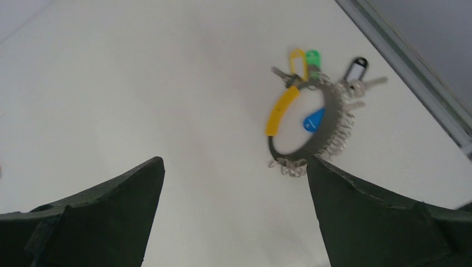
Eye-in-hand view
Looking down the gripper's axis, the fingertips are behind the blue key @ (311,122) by 141mm.
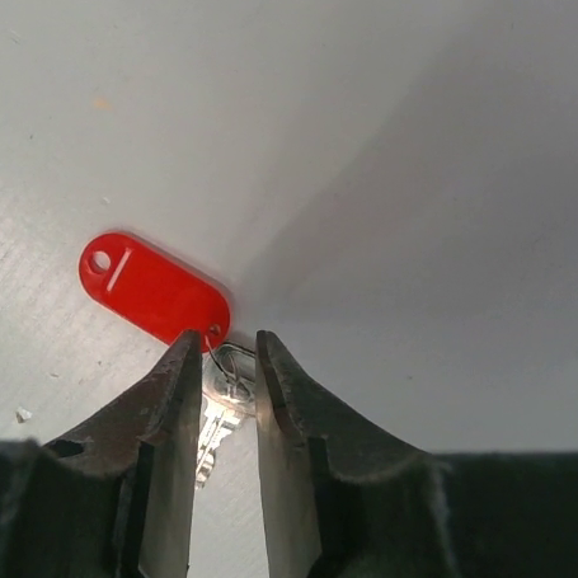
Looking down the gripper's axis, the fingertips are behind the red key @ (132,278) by 21mm.
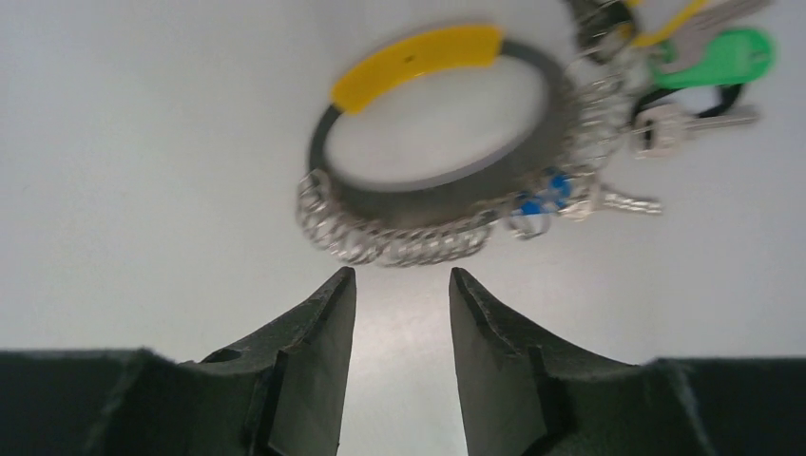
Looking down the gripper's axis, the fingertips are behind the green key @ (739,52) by 82mm.
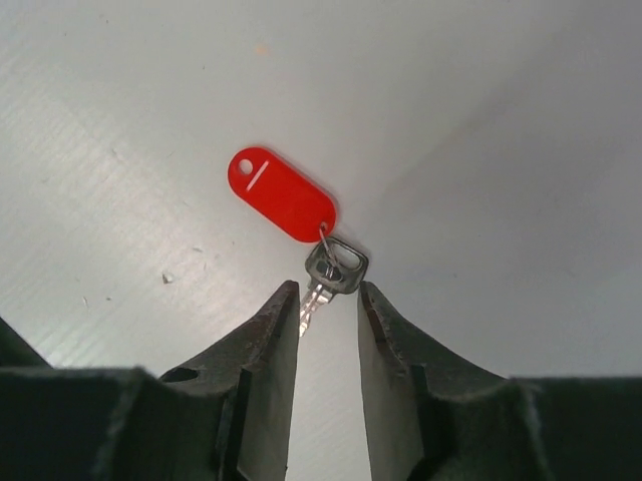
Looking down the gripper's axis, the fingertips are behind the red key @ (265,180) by 48mm.
